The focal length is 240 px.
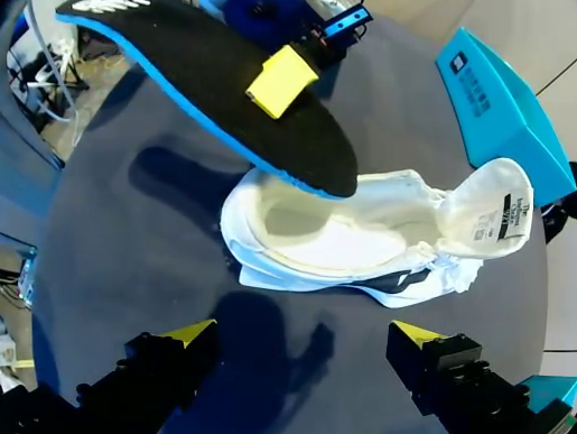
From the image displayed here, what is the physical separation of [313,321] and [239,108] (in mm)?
197

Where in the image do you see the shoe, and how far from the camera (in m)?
(362, 238), 0.217 m

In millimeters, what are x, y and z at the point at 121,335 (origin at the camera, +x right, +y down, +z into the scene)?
(-182, 120, 181)

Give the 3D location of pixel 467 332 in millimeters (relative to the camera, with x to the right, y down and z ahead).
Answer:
(244, 153, 224)

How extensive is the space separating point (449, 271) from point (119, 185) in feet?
1.241

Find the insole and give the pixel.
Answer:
(201, 70)

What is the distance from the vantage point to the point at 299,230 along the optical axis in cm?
20.4

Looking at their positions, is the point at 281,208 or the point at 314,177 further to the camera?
the point at 281,208

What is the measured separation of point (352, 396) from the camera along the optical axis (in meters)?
0.190

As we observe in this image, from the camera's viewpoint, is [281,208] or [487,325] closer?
[281,208]

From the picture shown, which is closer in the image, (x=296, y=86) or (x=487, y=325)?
(x=296, y=86)

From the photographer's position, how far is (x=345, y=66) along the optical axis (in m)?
0.350

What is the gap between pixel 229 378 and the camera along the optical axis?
185 millimetres

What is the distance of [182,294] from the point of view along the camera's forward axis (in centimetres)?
20.7

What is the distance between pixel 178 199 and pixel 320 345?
0.213 m

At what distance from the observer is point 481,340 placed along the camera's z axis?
0.727ft

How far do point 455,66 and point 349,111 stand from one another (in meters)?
0.349

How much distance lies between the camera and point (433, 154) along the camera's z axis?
30.9cm

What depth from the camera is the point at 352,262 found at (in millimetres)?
213
